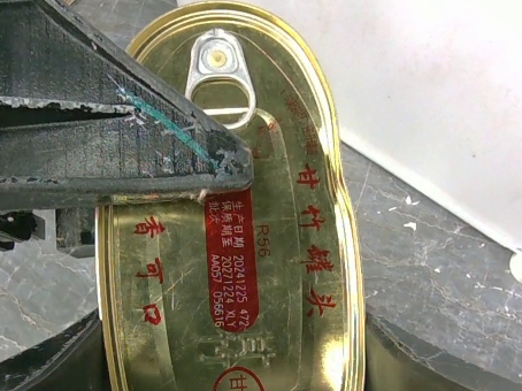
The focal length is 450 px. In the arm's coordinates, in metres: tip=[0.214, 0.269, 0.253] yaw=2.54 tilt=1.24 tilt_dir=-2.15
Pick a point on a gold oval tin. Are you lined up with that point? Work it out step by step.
Gold oval tin: pixel (232, 297)
Spot straight below the gripper: (235, 311)
Gap right in the image ≈ 0.001 m
Gap up in the image ≈ -0.002 m
Image right, in the arm's axes = (cos(yaw), sin(yaw)) = (cos(2.54), sin(2.54)) = (-0.824, 0.566)
Image up, in the arm's axes = (-sin(yaw), cos(yaw)) = (-0.566, -0.824)
Move = gap right × image right + gap up × image up = 0.001 × (-0.824, 0.566) + (-0.002) × (-0.566, -0.824) = (0.000, 0.002) m
Target = tip + move = (0.214, 0.269) + (0.000, 0.002) = (0.214, 0.271) m
Length of the move = √(0.000² + 0.002²) = 0.002 m
Lined up (within 0.02 m)? 0.002 < 0.02, so yes
